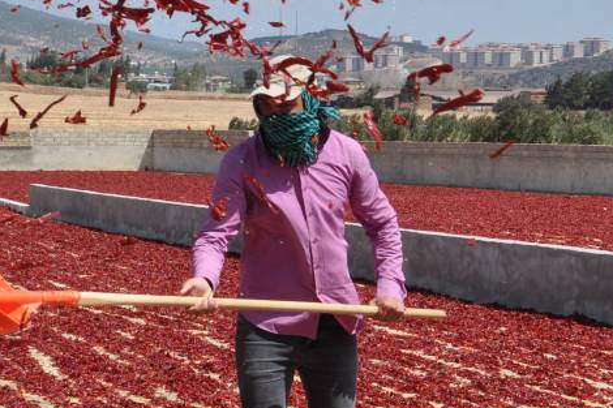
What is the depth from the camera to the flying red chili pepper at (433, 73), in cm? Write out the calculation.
Opposite edges: (408, 79), (452, 64)
True size across the line of sight ≈ 23.4 cm
Apparent size = √((452 - 408)² + (79 - 64)²) = 46 px
Focal length ≈ 1340 px
Distance from the camera = focal length · true size / apparent size = 1340 · 23.4 / 46 = 681.7 cm
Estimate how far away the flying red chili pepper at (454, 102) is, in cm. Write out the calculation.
Opposite edges: (431, 110), (484, 94)
True size across the line of sight ≈ 28.4 cm
Apparent size = √((484 - 431)² + (110 - 94)²) = 55 px
Distance from the camera = focal length · true size / apparent size = 1340 · 28.4 / 55 = 691.9 cm
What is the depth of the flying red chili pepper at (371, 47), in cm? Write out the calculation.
Opposite edges: (347, 33), (388, 33)
True size across the line of sight ≈ 20.6 cm
Apparent size = 388 - 347 = 41 px
Distance from the camera = focal length · true size / apparent size = 1340 · 20.6 / 41 = 673.3 cm
